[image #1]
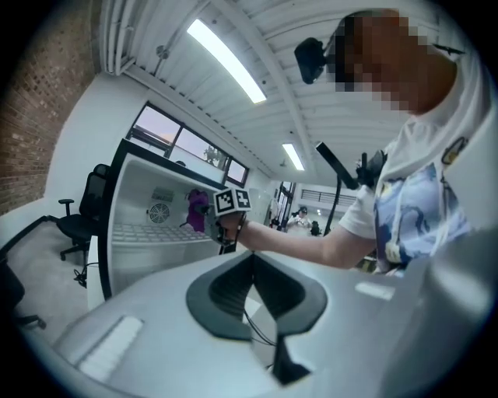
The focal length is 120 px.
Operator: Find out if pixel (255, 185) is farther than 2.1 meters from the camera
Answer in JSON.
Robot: {"value": true}
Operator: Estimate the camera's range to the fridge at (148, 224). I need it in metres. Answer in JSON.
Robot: {"value_m": 0.32}
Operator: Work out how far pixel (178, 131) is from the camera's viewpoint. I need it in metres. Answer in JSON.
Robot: {"value_m": 2.04}
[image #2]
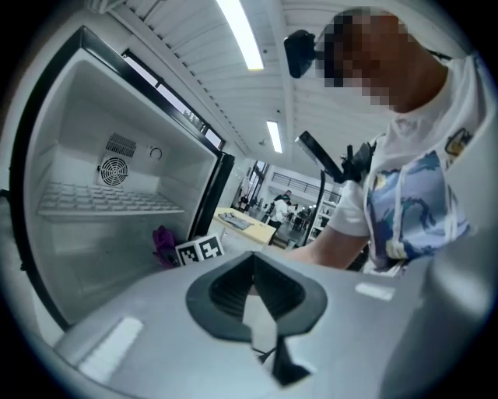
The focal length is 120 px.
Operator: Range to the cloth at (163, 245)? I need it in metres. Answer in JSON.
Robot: {"value_m": 0.28}
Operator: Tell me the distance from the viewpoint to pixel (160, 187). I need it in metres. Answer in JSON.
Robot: {"value_m": 0.33}
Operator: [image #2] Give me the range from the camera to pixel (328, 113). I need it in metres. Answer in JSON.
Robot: {"value_m": 1.38}
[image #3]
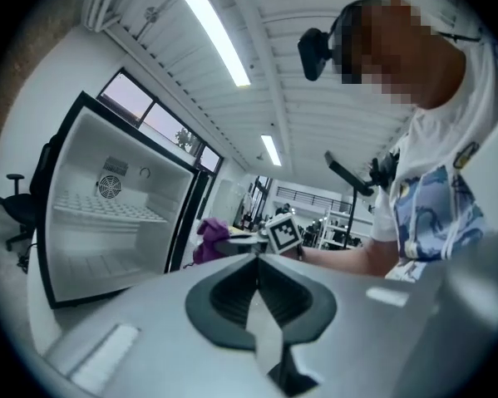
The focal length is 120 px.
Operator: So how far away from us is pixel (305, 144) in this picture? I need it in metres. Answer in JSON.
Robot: {"value_m": 2.23}
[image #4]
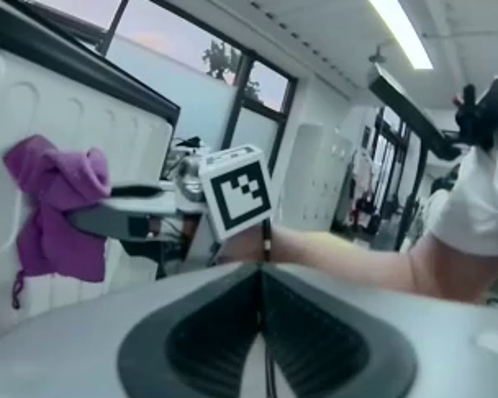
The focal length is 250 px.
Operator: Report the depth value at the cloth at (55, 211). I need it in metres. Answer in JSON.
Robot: {"value_m": 0.19}
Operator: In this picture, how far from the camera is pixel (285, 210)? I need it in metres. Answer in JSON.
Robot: {"value_m": 3.12}
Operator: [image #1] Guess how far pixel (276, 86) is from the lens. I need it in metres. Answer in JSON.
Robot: {"value_m": 1.19}
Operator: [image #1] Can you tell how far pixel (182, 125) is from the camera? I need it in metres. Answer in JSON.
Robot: {"value_m": 2.08}
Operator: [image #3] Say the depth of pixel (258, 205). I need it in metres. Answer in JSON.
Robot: {"value_m": 4.57}
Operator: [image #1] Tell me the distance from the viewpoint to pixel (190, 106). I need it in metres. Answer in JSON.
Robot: {"value_m": 1.81}
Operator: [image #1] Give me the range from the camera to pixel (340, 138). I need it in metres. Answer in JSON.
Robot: {"value_m": 1.65}
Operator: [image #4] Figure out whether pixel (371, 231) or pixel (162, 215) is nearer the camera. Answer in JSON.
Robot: {"value": "pixel (162, 215)"}
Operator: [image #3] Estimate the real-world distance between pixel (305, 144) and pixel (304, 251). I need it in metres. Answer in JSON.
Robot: {"value_m": 2.50}
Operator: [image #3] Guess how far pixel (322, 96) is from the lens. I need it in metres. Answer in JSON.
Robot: {"value_m": 1.14}
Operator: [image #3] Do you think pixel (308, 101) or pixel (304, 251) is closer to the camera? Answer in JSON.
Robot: {"value": "pixel (304, 251)"}
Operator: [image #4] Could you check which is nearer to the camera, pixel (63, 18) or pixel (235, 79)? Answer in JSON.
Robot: {"value": "pixel (63, 18)"}
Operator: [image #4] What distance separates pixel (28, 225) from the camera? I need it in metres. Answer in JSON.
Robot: {"value_m": 0.19}
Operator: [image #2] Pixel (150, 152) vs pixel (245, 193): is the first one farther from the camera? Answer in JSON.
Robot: {"value": false}
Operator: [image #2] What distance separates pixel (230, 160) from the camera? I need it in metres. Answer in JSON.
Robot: {"value_m": 0.32}
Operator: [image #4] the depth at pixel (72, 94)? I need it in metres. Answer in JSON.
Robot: {"value_m": 0.19}
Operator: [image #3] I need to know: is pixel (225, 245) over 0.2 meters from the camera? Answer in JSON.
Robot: {"value": true}
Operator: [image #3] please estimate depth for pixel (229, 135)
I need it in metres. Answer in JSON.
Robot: {"value_m": 2.92}
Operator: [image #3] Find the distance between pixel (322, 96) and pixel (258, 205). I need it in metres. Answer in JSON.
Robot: {"value_m": 3.79}
